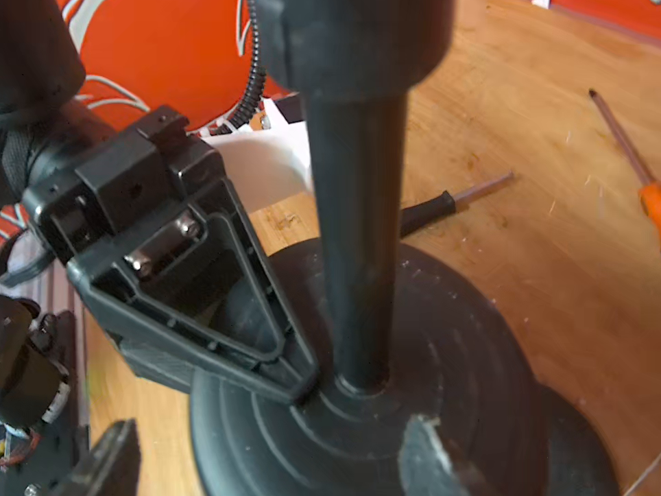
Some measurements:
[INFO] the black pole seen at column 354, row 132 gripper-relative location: right by 1 centimetre / up by 6 centimetres / forward by 0 centimetres
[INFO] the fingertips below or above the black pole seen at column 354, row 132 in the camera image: below
